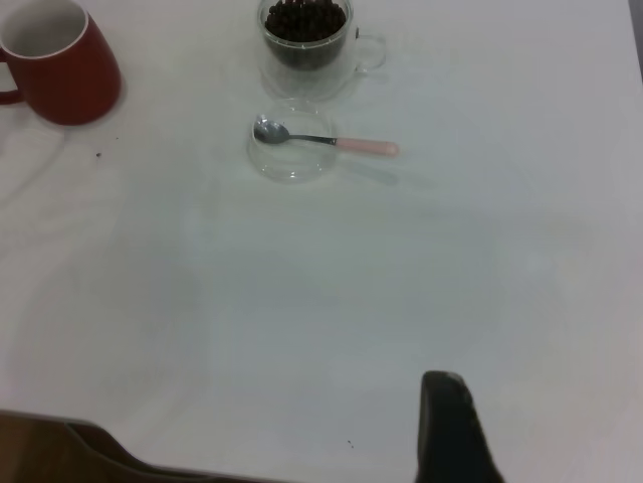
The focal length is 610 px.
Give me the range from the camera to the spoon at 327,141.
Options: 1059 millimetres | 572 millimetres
572 millimetres
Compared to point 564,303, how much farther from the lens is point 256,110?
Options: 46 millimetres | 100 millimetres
100 millimetres
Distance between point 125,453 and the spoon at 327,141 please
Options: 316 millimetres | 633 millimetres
316 millimetres
